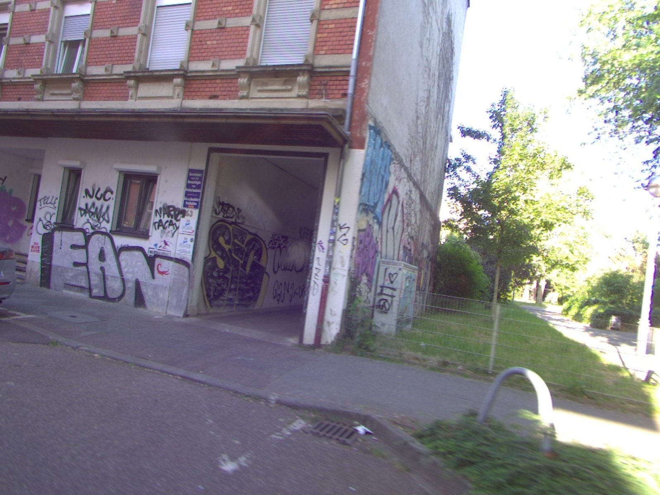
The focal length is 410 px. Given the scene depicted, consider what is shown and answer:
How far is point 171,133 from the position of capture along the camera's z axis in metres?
7.90

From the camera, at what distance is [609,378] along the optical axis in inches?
281

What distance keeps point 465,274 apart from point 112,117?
1504 centimetres

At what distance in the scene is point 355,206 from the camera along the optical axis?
23.3ft

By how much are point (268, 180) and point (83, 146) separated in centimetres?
420

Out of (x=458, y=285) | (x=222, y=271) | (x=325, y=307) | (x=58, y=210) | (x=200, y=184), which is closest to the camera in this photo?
(x=325, y=307)

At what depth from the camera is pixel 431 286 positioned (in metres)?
17.1

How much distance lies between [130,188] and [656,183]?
10500 millimetres

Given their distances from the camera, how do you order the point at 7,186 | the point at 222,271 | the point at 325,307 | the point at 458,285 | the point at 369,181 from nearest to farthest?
the point at 325,307 → the point at 369,181 → the point at 222,271 → the point at 7,186 → the point at 458,285

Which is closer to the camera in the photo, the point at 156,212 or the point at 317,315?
the point at 317,315

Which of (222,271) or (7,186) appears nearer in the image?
(222,271)

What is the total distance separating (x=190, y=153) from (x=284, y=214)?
3.45m

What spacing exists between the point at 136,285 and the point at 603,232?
151 ft

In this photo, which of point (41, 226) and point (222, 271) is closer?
point (222, 271)

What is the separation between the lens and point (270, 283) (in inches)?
439

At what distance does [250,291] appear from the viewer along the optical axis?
10.2 metres

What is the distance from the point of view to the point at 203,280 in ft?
28.2

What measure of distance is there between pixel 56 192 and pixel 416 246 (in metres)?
9.65

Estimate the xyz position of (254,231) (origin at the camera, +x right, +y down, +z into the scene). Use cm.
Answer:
(-187, -38, 1020)

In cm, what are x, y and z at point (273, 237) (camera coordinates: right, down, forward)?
(-153, -26, 1106)

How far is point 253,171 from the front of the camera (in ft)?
32.2

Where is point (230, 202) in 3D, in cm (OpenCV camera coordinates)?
(-220, -96, 914)

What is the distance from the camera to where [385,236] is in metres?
9.01
